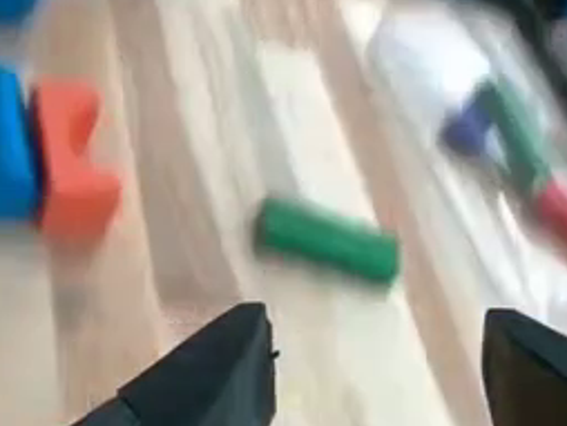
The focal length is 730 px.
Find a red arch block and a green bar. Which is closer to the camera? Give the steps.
Red arch block: pixel (81, 186), depth ~ 29.0 cm
Green bar: pixel (304, 230), depth ~ 35.0 cm
Compare the depths: 29.0 < 35.0
Closer: red arch block
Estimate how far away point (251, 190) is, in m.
0.370
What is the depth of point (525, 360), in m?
0.088
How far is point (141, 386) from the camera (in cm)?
7.8
